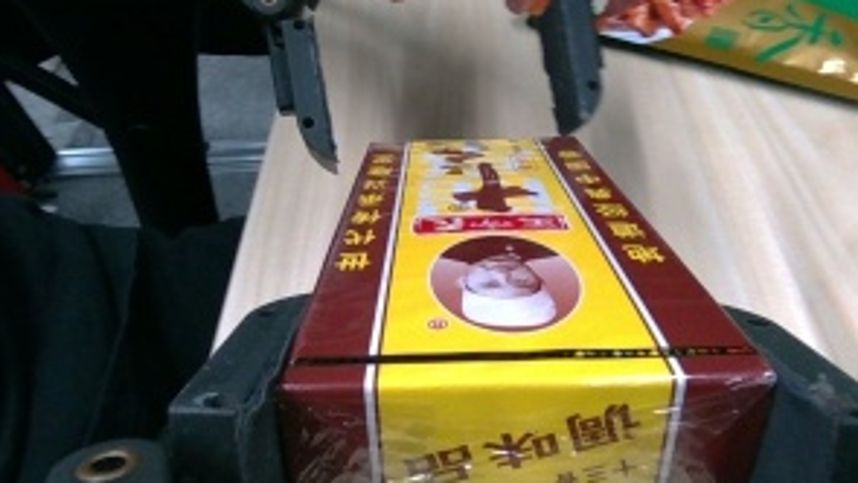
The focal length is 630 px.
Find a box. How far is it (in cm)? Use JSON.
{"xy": [524, 376], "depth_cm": 7.2}
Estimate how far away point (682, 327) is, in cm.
8.1
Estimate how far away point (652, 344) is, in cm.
7.7
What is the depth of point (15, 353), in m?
0.258
